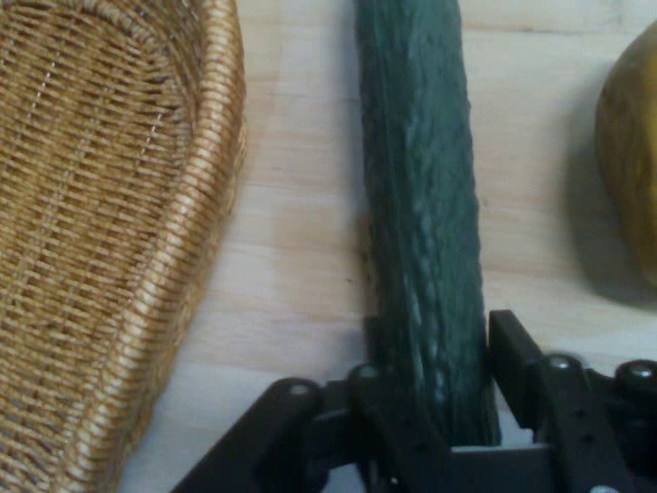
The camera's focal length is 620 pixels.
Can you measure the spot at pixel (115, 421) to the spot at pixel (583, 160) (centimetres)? The distance is about 18 cm.
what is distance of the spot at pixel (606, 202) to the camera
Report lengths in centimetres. Close to 22 cm.
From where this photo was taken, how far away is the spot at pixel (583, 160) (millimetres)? Its depth is about 227 mm.
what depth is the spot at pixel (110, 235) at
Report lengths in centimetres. Its depth is about 25 cm.
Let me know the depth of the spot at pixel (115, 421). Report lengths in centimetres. Roughly 16 cm from the viewpoint.
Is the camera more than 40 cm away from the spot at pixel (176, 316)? nope
